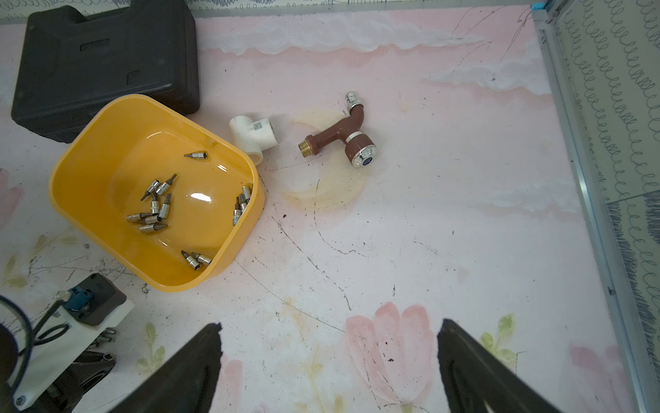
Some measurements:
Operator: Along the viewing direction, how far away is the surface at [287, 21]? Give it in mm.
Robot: 404 millimeters
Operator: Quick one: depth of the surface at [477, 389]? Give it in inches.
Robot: 2.8 inches
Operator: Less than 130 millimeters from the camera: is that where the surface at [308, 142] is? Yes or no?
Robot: No
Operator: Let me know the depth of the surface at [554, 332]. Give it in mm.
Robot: 266 millimeters
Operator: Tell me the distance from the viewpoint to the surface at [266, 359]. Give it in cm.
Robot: 27.5 centimeters
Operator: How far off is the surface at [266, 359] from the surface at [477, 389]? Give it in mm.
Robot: 264 millimeters
